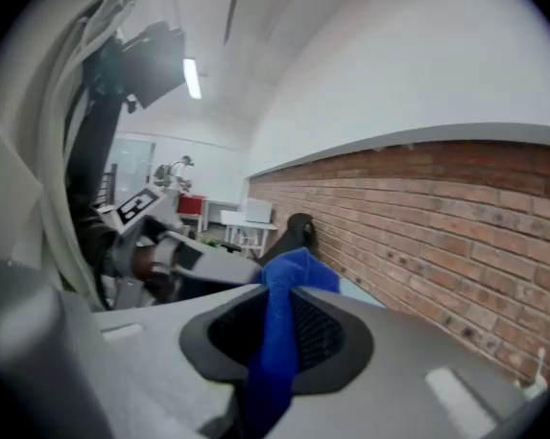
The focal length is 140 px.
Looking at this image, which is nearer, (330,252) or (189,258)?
(189,258)

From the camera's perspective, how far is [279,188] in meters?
1.657

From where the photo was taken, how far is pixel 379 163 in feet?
1.861

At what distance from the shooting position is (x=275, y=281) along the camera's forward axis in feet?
0.336

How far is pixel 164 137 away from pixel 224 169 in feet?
5.416

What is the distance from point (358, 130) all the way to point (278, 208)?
116.0 cm

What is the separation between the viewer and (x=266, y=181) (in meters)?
2.161

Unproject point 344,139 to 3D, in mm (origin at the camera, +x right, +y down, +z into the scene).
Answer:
(340, -396, 618)

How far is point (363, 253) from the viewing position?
0.620m

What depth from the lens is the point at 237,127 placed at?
3.041m

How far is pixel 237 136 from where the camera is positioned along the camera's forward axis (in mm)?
3081

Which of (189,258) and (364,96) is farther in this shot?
(364,96)

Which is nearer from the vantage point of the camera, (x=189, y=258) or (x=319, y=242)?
(x=189, y=258)

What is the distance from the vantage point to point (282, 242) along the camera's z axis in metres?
1.084

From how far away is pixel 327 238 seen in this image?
0.862m

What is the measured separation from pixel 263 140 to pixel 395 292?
92.01 inches

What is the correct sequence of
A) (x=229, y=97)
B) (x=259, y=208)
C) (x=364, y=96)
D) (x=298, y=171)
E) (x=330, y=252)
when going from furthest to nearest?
1. (x=229, y=97)
2. (x=259, y=208)
3. (x=298, y=171)
4. (x=330, y=252)
5. (x=364, y=96)

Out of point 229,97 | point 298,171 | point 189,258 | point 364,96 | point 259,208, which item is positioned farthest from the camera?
point 229,97

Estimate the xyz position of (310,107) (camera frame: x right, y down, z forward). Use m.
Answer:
(0.266, -0.850, 0.917)

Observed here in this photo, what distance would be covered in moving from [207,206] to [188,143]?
154.1 cm

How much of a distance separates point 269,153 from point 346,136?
1.257m

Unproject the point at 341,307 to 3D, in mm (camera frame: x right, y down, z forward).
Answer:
(37, 50, 70)

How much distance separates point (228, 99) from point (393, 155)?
3285 mm
